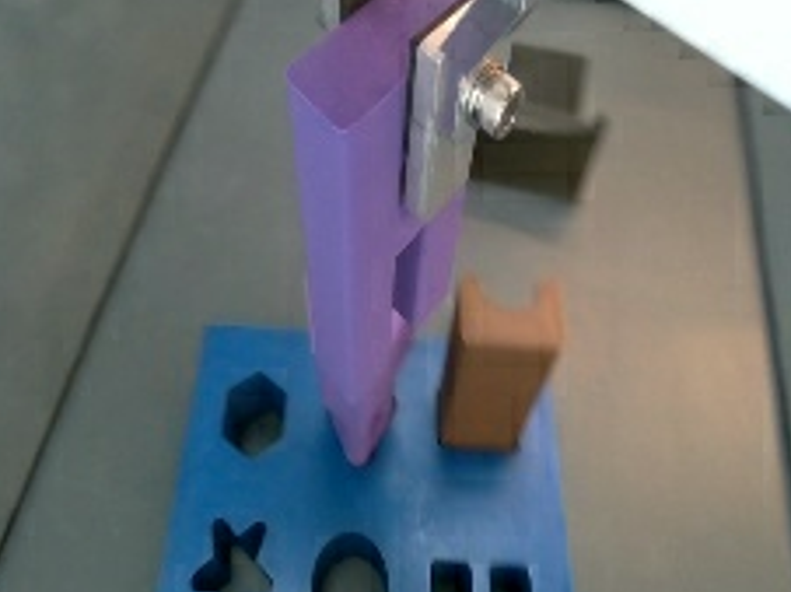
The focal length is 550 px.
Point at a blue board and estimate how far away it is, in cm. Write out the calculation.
Pixel: (470, 530)
Edges: (173, 514), (561, 514)
Size in the image = 561 − 173 = 388 px
Real size ≈ 22.6 cm
Distance = focal length × real size ÷ size in the image = 550 × 22.6 ÷ 388 = 32.0 cm
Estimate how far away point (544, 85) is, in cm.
51.2
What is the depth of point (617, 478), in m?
0.374
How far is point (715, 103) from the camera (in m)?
0.525
